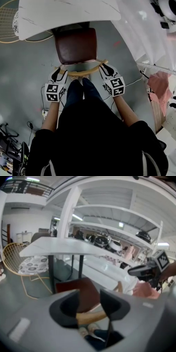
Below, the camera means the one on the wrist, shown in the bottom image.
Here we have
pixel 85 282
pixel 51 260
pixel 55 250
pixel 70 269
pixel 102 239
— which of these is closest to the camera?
pixel 55 250

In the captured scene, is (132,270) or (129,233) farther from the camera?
(129,233)

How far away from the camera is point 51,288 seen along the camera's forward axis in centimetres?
53.2

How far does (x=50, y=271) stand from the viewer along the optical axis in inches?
18.09

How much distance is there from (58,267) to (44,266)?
729 mm

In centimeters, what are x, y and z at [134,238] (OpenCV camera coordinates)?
(70.5, -39.9, 57.2)

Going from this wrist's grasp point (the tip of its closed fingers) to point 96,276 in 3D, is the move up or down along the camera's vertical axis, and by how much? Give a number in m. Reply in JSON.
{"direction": "down", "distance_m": 0.320}

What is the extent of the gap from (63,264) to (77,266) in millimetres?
411

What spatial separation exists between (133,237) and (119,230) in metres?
0.247

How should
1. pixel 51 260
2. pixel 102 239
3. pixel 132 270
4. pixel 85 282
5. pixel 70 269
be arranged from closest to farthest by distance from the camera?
pixel 132 270 → pixel 51 260 → pixel 85 282 → pixel 102 239 → pixel 70 269

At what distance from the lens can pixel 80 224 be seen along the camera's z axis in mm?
935

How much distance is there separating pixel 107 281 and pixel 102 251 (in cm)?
96.6

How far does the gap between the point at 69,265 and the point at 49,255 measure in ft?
3.387

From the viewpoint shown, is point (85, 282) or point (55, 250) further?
point (85, 282)

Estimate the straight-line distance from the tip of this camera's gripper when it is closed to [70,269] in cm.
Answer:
127.4

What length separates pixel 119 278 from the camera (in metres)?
0.911

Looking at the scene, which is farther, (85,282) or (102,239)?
(102,239)

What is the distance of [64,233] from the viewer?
4.014 ft

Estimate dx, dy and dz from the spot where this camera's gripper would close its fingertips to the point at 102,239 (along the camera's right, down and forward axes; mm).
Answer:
(272, -541, 849)

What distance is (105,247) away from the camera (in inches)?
40.25

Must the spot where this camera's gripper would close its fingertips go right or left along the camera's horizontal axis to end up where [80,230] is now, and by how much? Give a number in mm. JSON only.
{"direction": "left", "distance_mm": 256}

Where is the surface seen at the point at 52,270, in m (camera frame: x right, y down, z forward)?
(-0.365, 0.065, 0.478)

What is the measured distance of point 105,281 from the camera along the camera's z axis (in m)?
1.404

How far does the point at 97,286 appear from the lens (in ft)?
3.483

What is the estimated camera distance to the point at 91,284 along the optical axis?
56.2 cm

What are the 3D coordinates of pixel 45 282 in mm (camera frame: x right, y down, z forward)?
(-795, 348, 783)

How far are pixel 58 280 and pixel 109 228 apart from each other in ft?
4.232
